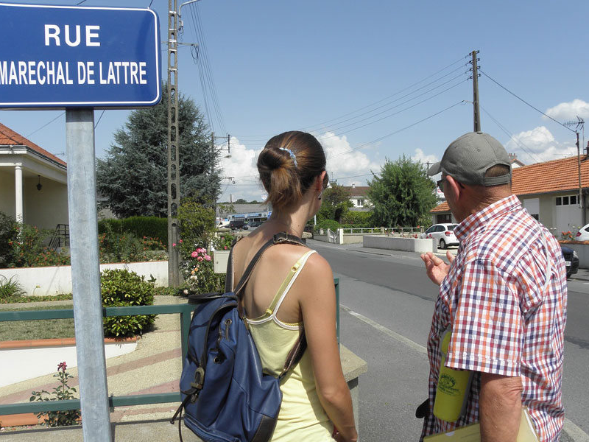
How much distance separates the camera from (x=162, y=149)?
2782 cm

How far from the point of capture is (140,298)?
8779 mm

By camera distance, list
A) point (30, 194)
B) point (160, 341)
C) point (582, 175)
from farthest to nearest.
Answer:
point (582, 175) > point (30, 194) > point (160, 341)

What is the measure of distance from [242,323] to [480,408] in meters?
0.77

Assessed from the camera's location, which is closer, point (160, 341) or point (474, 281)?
point (474, 281)

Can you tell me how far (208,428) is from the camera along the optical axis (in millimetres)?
1589

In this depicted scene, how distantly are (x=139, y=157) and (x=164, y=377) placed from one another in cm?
2271

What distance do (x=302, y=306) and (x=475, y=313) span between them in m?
0.52

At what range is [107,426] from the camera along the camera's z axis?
6.87 feet

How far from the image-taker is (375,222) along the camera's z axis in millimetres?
46209

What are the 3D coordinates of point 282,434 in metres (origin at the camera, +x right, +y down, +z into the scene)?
(-0.04, 0.69, 1.63)

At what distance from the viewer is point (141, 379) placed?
6173 millimetres

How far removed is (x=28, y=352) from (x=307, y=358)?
6.46 m

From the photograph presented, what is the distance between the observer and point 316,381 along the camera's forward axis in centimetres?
159

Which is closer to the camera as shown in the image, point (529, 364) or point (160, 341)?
point (529, 364)

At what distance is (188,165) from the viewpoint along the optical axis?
27.9 meters

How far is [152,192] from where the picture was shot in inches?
1065

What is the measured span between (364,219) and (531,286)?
54602mm

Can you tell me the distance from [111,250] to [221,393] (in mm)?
14959

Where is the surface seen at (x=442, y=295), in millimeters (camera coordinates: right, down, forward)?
(506, 256, 1711)

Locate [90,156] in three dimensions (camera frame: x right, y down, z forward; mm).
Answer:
(-829, -262, 2059)

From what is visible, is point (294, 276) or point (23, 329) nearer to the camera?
point (294, 276)

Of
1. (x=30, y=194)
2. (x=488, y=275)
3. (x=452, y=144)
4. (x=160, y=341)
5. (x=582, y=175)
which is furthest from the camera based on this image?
(x=582, y=175)
